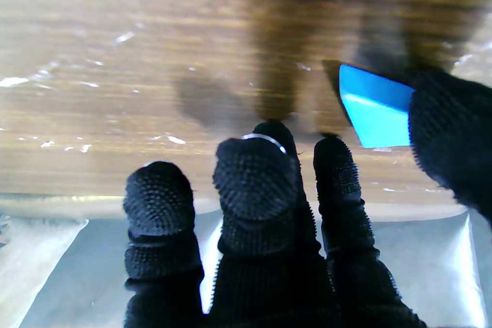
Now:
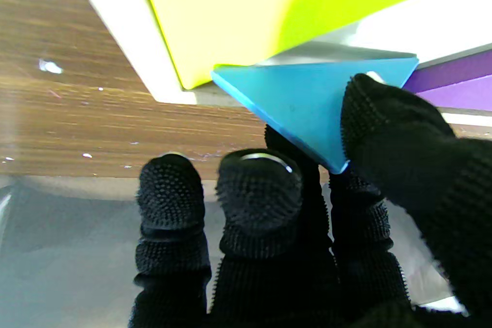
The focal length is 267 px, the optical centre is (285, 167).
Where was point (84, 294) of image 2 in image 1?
hidden
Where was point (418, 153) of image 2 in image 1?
on the gripper
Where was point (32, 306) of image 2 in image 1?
hidden
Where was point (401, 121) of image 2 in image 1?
on the gripper
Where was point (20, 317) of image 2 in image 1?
hidden
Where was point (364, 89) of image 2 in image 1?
on the gripper
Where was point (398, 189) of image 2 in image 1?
on the gripper
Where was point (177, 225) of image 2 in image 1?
on the gripper
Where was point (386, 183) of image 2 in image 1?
on the gripper
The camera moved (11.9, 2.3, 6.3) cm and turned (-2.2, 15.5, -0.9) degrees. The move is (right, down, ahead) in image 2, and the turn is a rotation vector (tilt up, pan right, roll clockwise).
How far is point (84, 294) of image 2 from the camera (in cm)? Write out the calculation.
Same point in image 1: hidden, so can't triangulate
Depth by eye ≈ 32.5 cm
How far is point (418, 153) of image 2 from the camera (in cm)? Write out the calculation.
Same point in image 1: it moves with the camera, so can't triangulate
Depth by eye ≈ 6.0 cm
